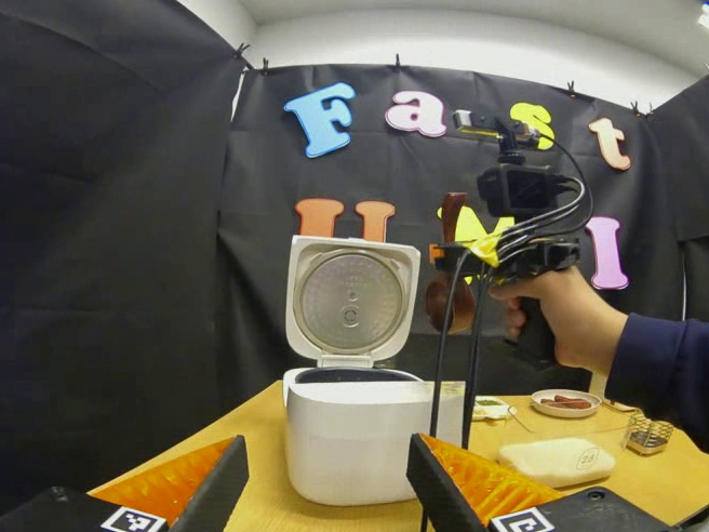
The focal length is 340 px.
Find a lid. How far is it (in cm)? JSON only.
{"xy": [350, 276], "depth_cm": 56.8}
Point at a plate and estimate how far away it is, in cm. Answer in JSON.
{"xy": [552, 391], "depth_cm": 78.5}
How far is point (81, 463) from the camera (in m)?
0.561
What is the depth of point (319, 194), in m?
1.045
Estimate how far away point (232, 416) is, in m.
0.617
